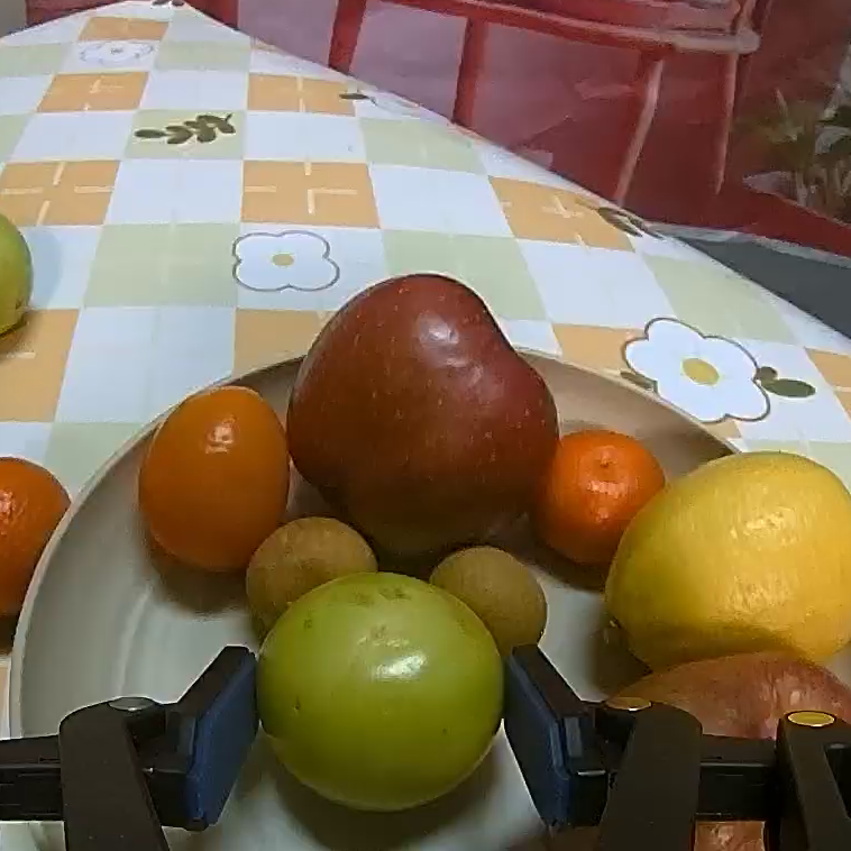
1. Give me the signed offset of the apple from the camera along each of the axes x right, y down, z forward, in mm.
(8, -14, 176)
